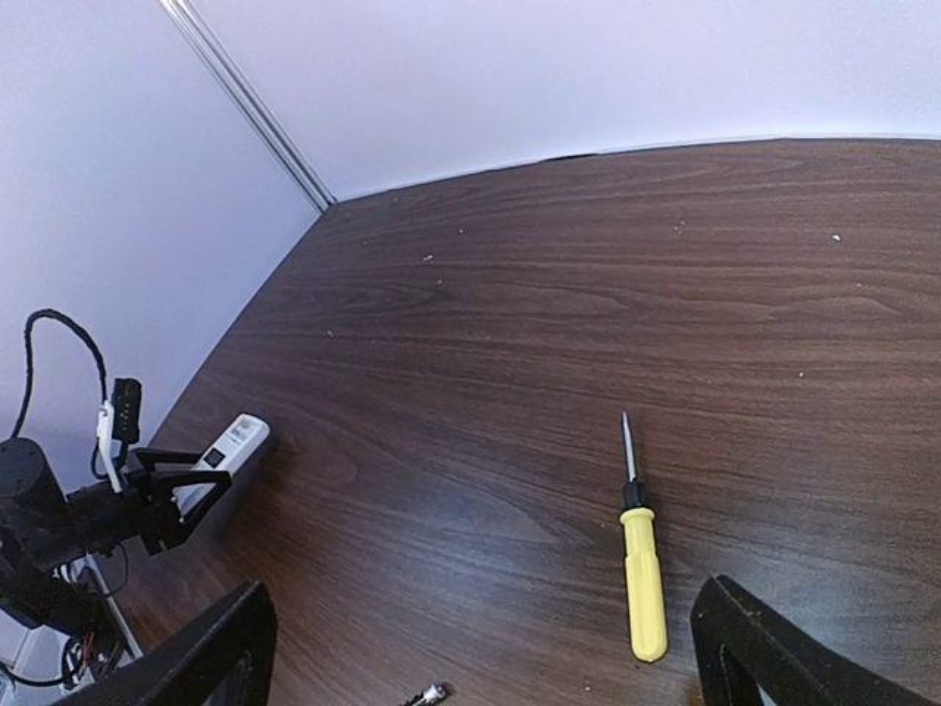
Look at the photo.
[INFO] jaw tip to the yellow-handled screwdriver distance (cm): 17
